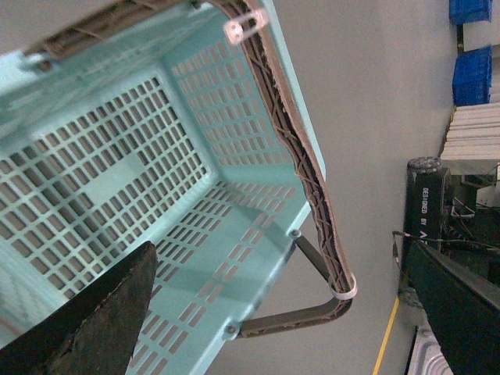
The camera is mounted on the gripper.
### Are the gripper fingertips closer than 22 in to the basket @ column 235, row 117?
Yes

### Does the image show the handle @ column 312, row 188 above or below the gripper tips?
Above

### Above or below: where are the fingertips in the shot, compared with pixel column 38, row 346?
Above

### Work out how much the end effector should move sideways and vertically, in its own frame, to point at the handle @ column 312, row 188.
1.3 in right and 1.4 in down

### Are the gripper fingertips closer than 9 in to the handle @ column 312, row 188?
Yes

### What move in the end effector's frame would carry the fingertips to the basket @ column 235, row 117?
1.2 in left, 2.6 in down and 14.5 in forward

